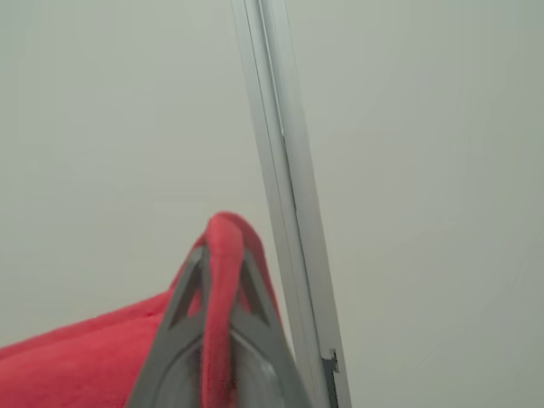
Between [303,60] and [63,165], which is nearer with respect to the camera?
[303,60]

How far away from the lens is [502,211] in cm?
54.2

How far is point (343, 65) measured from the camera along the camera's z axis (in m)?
0.573

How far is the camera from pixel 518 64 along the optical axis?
529 mm

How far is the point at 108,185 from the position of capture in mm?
659

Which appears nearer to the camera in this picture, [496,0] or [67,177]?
[496,0]

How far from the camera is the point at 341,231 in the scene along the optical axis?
1.929ft

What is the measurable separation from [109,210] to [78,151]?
10.5 cm

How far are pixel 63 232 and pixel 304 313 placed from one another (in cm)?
40.1

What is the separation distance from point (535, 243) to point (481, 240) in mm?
54

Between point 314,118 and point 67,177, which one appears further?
point 67,177

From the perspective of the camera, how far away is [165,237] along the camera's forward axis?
64.7 cm

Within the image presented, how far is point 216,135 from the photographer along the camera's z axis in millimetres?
617

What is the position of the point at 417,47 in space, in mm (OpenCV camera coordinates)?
(168, -184, 552)

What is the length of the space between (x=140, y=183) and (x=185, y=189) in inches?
2.88

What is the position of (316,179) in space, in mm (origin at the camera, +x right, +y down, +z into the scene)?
(56, -32, 594)

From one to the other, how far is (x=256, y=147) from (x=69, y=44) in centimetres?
33.0

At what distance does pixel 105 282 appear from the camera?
0.674 meters

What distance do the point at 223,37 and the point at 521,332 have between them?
20.28 inches

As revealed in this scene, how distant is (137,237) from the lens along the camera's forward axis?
0.657 m

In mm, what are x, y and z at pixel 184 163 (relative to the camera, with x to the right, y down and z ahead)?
(-127, -58, 631)
